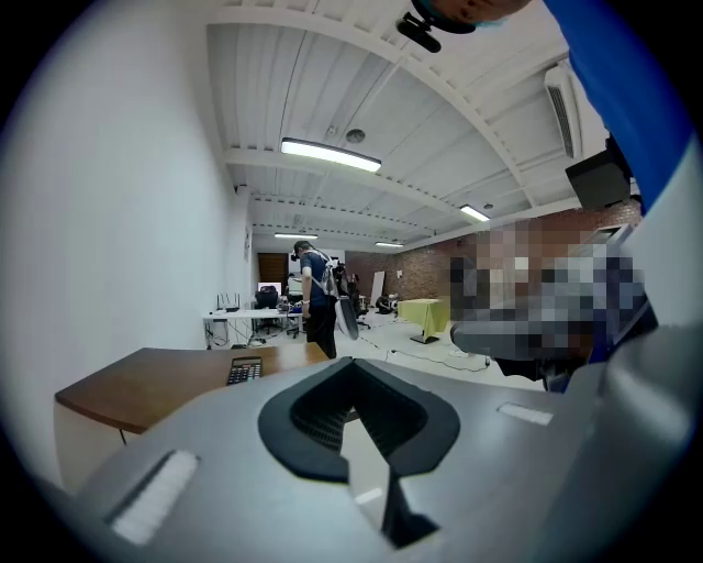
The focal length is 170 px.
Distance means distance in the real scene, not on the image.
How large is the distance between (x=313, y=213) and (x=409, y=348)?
345.4 cm

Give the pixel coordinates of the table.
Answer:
(133, 386)

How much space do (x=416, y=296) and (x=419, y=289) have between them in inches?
9.26

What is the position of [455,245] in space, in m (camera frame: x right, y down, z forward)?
(3.164, -1.008, 4.474)

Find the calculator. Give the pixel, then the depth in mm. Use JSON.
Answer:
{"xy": [245, 371], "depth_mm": 473}

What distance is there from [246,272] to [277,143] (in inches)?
88.24

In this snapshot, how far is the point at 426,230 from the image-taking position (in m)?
4.97

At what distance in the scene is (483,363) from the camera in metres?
1.62

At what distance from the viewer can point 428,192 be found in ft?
9.89

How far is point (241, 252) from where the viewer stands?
2.38 meters

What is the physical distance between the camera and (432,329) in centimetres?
244.3

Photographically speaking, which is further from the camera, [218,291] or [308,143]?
[218,291]

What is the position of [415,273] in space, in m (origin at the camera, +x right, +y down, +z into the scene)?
(2.225, -0.197, 5.439)

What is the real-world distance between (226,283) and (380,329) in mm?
3204

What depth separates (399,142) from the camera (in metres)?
1.79

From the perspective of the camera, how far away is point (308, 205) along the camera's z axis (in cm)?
347.1

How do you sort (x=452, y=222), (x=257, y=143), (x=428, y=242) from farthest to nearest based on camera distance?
(x=428, y=242), (x=452, y=222), (x=257, y=143)

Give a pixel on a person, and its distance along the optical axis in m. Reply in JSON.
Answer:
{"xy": [319, 309], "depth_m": 1.528}

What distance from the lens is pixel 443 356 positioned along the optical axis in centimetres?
201.5

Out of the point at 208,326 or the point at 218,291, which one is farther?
the point at 218,291
